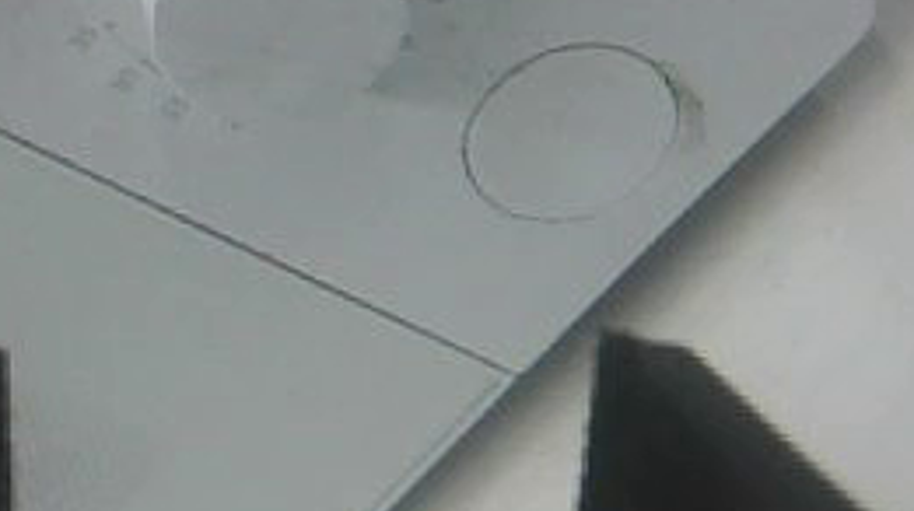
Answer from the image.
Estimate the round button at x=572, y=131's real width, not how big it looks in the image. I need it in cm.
I'd put it at 3.4 centimeters.
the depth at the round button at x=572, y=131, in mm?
About 280 millimeters.
